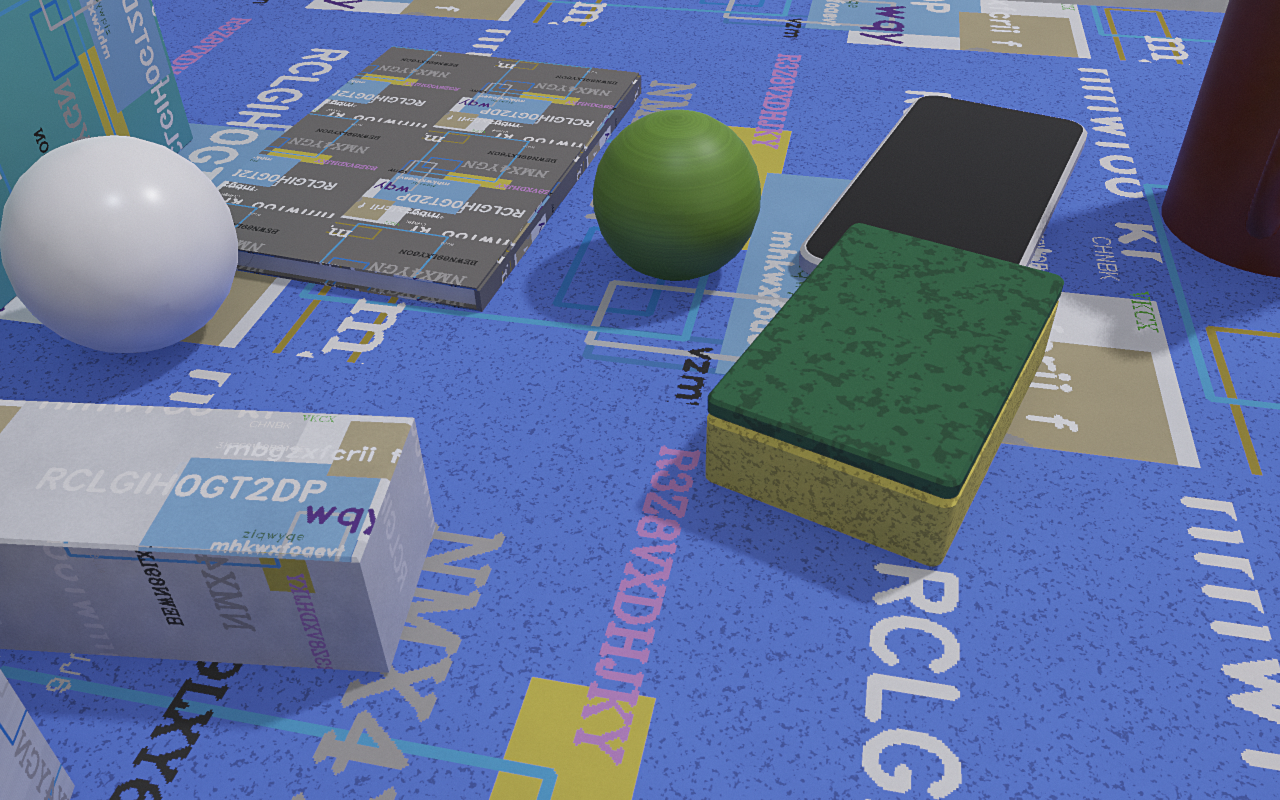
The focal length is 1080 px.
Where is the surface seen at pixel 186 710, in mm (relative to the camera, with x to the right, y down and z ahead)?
(-103, 70, 245)

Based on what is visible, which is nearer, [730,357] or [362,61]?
[730,357]

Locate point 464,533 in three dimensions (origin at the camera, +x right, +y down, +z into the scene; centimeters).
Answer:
(-4.6, 3.5, 28.6)

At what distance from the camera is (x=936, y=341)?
11.66 inches

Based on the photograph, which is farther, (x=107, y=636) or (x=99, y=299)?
(x=99, y=299)

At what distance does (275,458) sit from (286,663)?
48 millimetres

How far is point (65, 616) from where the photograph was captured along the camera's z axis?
0.247m

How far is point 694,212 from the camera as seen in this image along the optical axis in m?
0.340

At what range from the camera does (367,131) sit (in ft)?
1.480

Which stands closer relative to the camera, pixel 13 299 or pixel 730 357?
pixel 730 357

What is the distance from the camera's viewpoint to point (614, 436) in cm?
31.5

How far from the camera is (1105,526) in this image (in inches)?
11.18

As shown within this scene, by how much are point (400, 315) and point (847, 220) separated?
0.162 metres

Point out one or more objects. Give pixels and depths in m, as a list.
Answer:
- phone [959,180]: 0.413 m
- ball [676,195]: 0.338 m

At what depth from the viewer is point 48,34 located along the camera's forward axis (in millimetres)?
377

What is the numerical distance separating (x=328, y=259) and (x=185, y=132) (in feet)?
0.459

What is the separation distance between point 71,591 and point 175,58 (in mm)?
382

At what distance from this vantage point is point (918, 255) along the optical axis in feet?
1.084
